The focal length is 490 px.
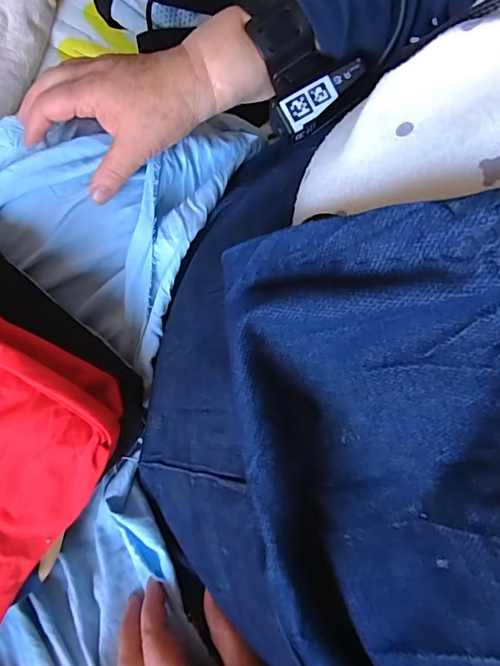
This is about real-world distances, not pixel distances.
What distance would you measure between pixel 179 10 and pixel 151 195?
1.088ft

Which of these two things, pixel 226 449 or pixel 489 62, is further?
pixel 226 449

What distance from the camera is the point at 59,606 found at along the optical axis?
41.1 centimetres

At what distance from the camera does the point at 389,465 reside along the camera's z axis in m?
0.221

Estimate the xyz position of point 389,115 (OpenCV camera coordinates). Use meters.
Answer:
(0.056, -0.094, 0.212)

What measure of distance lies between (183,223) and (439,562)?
0.254 m

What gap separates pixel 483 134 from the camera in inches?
7.44

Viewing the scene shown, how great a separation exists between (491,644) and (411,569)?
3.3cm

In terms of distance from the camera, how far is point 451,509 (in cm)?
19.0

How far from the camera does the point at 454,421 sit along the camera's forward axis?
0.197 m

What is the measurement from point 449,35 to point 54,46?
1.919 feet

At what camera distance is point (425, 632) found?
209mm

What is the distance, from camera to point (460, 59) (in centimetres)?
19.5

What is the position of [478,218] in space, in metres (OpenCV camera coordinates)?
(0.068, -0.038, 0.165)

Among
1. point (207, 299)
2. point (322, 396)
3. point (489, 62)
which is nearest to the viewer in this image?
point (489, 62)

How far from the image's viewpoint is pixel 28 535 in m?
0.342

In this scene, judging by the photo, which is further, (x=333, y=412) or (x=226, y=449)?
(x=226, y=449)

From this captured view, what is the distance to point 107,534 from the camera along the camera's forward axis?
40.4cm

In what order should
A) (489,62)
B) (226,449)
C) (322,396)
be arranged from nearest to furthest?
1. (489,62)
2. (322,396)
3. (226,449)

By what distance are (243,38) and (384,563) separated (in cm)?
31.3

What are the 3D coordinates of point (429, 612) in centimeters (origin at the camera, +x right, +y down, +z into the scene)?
(6.2, 10.1, 20.9)

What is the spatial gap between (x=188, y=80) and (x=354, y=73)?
0.113 m
